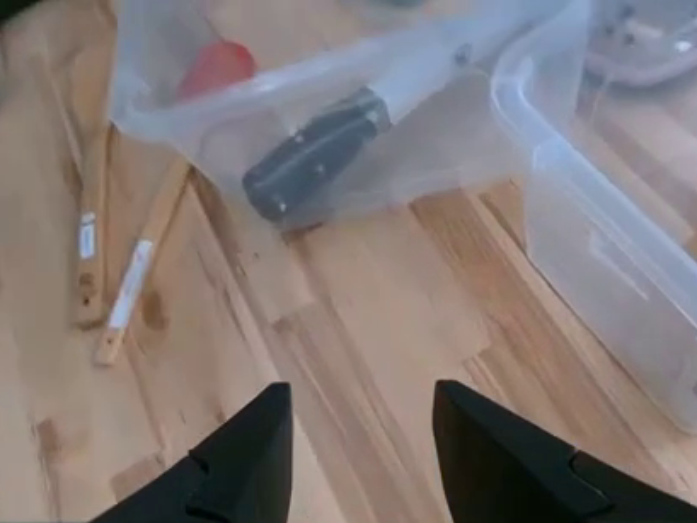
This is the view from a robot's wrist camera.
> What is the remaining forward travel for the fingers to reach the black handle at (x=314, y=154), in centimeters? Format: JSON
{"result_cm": 24.2}
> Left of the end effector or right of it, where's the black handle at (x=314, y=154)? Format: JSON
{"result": "left"}
